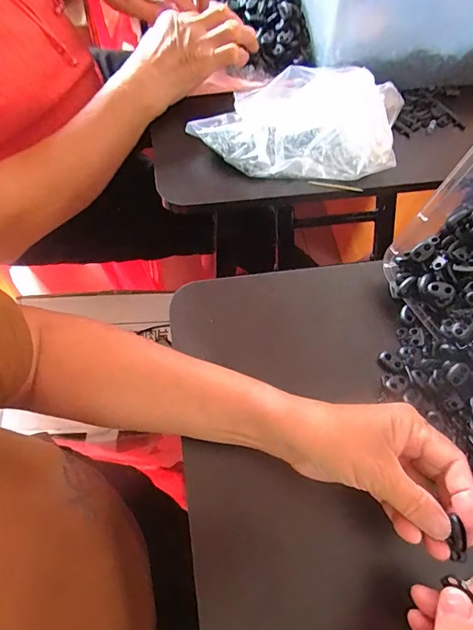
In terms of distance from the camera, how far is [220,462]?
361mm

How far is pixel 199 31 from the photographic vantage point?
47.5 centimetres

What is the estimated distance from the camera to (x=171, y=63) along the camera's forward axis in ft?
1.549

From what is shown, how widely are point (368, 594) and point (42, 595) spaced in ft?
0.787

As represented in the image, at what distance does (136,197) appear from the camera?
21.11 inches

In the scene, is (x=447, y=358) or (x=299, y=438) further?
(x=447, y=358)

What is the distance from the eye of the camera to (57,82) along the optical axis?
539 mm

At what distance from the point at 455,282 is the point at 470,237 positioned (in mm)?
41

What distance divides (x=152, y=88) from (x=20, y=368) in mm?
342

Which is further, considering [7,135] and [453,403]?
[7,135]

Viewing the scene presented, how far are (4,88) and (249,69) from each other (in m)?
0.290

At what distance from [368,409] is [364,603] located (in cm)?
16.2

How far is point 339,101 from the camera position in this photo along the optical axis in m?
0.446

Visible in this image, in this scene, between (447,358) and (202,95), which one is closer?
(447,358)

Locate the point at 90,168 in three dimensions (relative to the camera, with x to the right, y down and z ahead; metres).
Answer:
(-0.163, -0.163, 0.473)

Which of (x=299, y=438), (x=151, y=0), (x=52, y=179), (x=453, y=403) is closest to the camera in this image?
(x=299, y=438)

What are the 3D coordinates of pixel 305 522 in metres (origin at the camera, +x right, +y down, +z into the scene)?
(0.058, 0.176, 0.358)

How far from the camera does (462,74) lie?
20.60 inches

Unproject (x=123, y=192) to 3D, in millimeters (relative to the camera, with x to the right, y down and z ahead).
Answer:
(-139, -150, 520)

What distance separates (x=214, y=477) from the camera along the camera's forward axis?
358 millimetres

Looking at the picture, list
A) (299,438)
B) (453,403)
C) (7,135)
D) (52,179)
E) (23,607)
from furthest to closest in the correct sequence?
(7,135), (52,179), (453,403), (299,438), (23,607)

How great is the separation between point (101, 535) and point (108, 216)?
0.388m

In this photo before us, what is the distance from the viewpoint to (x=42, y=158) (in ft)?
1.477
